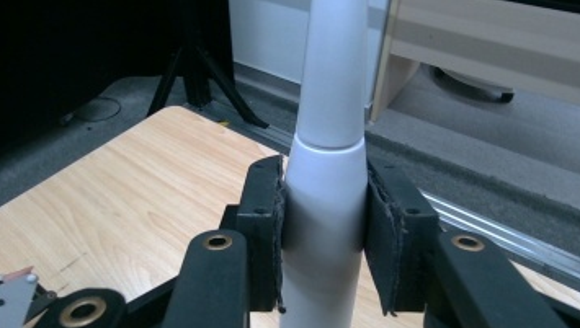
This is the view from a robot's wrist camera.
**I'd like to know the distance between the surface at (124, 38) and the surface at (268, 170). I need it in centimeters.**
168

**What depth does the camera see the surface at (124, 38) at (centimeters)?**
152

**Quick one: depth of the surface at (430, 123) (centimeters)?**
150

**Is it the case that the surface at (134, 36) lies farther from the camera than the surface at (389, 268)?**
Yes

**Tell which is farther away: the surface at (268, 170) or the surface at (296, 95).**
surface at (296, 95)

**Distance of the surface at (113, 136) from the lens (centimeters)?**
151

